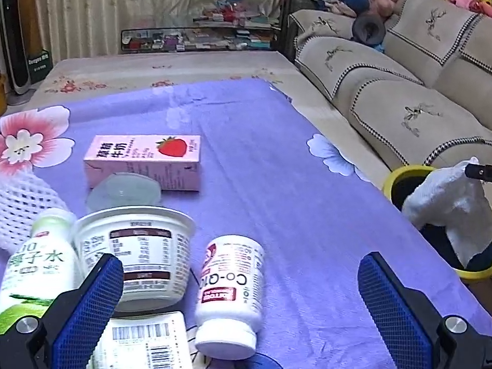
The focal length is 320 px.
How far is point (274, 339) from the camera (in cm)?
21.6
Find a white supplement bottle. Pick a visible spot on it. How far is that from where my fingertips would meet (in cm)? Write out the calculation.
Where the fingertips would meet: pixel (236, 257), depth ~ 13.1 cm
White supplement bottle: pixel (229, 309), depth ~ 18.9 cm
Forward = object depth - fingertip depth = 18.9 - 13.1 = 5.8 cm
Right of the fingertips ~ -0.4 cm
Down from the fingertips ~ 5.0 cm
Straight-line distance = sqrt(forward**2 + right**2 + down**2) = sqrt(5.8**2 + (-0.4)**2 + 5.0**2) = 7.7 cm
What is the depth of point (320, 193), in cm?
35.0
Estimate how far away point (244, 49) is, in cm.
243.9
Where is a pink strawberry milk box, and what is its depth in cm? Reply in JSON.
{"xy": [168, 161], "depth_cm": 30.9}
